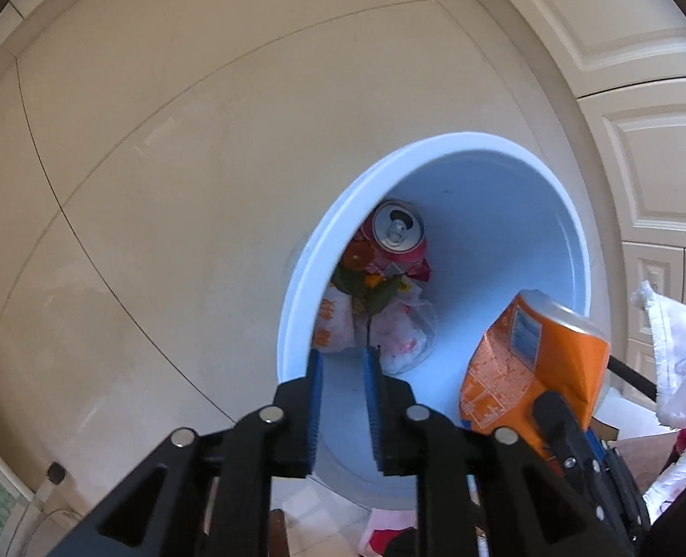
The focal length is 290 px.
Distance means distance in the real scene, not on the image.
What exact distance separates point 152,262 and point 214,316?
12.2cm

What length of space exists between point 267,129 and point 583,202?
0.846 meters

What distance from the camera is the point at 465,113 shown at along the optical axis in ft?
1.525

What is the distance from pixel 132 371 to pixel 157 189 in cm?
27.8

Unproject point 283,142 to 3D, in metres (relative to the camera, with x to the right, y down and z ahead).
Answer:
(-0.085, -0.197, 0.380)

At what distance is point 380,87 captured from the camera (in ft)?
1.347

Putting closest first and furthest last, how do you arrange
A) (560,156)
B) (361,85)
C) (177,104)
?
(177,104), (361,85), (560,156)

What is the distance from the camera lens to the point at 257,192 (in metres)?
0.379

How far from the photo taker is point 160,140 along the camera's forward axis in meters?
0.324

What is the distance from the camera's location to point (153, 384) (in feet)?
1.176

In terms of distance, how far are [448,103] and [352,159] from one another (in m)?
0.242

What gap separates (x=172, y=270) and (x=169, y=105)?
0.251 m

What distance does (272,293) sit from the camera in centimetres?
40.2

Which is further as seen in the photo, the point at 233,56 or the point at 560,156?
the point at 560,156

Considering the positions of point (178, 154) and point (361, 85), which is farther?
point (361, 85)

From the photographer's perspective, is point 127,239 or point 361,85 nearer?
point 127,239

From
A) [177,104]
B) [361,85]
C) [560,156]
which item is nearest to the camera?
[177,104]

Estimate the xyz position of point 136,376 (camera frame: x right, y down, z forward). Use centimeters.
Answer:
(-32.1, 15.1, 34.9)

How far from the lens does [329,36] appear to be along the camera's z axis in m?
0.371

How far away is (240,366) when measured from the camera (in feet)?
1.306

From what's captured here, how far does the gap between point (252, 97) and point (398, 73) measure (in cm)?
26.0

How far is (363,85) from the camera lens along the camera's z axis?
15.85 inches

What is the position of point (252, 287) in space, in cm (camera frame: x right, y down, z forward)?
(-12.7, 1.2, 39.2)
